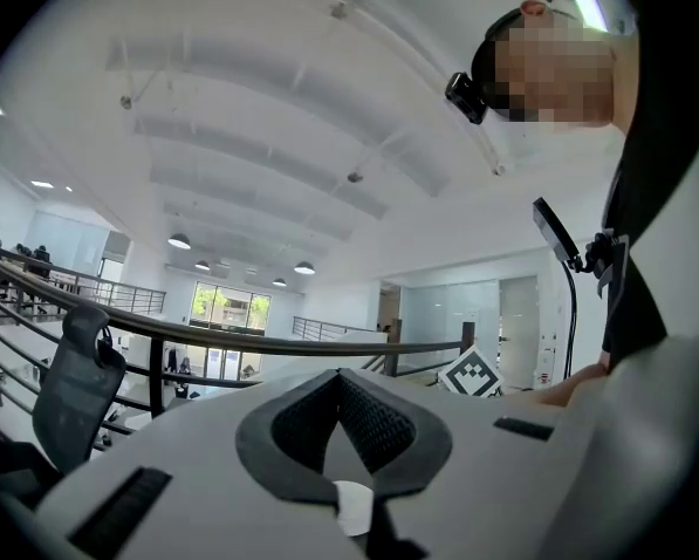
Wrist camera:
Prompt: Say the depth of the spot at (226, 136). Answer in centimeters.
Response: About 221.5 centimeters from the camera.

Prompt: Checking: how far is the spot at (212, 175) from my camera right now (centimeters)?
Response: 303.0 centimeters from the camera.

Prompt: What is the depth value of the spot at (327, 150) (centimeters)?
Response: It's 264.6 centimeters away.

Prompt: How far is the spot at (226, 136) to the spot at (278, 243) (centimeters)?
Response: Close to 367.0 centimeters.

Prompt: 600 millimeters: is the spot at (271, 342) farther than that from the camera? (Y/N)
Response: Y

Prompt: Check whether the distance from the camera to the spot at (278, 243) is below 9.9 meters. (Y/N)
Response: Y

